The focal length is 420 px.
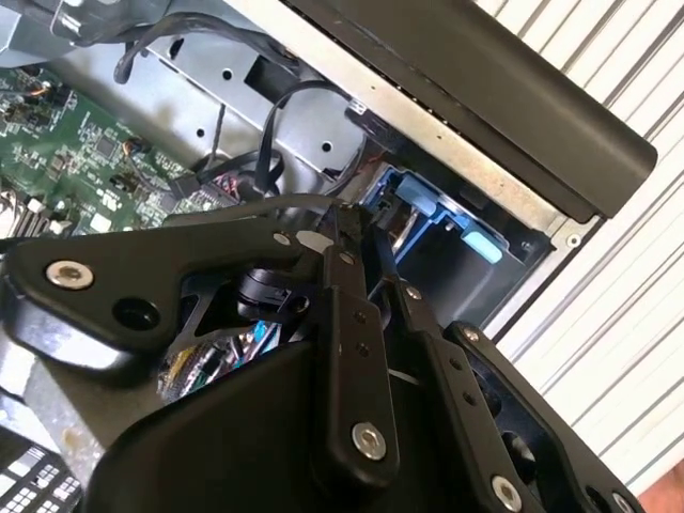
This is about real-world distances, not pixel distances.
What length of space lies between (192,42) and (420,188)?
0.138 metres

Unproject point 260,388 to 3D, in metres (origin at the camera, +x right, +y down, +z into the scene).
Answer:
(-0.014, 0.023, 0.072)

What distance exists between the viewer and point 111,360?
2.46 inches

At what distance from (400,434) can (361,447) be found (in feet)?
0.052

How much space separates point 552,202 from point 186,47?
0.601ft

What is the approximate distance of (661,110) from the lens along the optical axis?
0.960 ft

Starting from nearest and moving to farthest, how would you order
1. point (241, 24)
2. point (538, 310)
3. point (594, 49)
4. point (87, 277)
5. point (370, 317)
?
point (87, 277) → point (370, 317) → point (241, 24) → point (594, 49) → point (538, 310)

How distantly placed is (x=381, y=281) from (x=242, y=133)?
21.8cm

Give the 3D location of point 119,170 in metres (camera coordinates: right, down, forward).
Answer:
(-0.161, -0.062, 0.306)

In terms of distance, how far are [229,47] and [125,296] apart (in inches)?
6.99

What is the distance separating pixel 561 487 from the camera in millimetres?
80

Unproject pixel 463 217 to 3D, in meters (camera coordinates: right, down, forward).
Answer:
(0.052, -0.016, 0.180)

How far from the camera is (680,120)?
293 millimetres

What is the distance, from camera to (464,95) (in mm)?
140

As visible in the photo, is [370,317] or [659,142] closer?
[370,317]

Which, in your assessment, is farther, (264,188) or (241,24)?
(264,188)

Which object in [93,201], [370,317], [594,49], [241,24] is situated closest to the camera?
[370,317]

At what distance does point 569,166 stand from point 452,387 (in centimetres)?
10.1

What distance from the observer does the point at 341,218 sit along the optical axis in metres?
0.143

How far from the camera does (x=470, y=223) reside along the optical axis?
0.551 ft

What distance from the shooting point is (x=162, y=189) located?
307 millimetres

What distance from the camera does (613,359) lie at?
0.339 meters

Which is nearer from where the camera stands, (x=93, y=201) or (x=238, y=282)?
(x=238, y=282)
